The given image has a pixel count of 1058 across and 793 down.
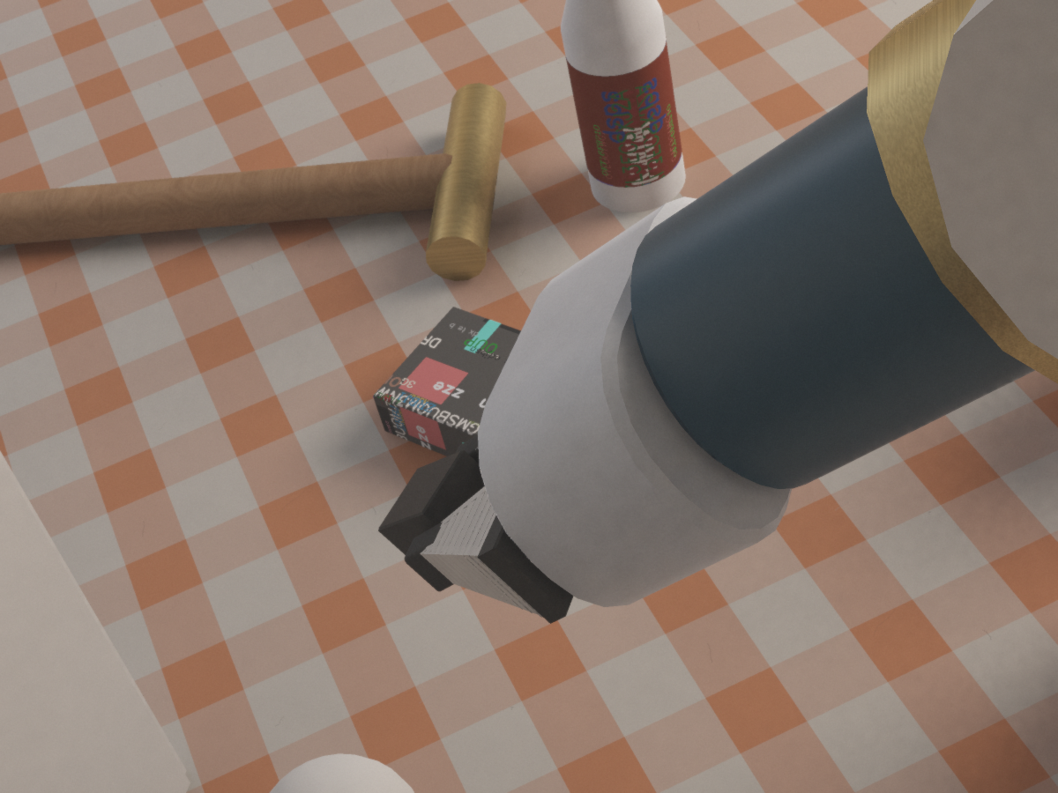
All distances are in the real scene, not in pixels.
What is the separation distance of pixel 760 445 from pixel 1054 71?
112mm

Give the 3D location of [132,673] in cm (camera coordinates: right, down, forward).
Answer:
(-15.0, 10.5, 67.5)

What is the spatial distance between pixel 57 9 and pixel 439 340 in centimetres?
41.3

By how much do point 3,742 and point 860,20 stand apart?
55.6 centimetres

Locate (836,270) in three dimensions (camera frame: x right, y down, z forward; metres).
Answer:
(0.058, -0.024, 0.335)

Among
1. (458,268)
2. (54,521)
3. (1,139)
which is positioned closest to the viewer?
(54,521)

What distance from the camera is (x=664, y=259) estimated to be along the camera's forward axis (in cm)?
36.7

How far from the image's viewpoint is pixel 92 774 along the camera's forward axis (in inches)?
22.52

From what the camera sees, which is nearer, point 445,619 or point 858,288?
point 858,288

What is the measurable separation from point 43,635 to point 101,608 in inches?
6.42

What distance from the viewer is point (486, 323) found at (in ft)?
2.428

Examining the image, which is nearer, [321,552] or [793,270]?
[793,270]

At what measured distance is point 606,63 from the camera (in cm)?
74.9

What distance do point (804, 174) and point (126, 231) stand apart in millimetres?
564

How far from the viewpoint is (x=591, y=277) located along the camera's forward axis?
403 mm

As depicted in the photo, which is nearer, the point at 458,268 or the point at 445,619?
the point at 445,619

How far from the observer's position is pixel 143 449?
0.757 meters

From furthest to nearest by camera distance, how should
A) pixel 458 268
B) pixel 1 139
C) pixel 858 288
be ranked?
pixel 1 139 > pixel 458 268 > pixel 858 288

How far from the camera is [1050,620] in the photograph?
0.620 metres

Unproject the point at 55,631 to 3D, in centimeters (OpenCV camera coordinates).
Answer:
(-14.5, 7.2, 54.5)

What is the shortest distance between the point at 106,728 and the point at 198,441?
0.649 ft

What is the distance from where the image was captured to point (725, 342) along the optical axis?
13.88 inches

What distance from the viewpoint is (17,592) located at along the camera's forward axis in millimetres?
524
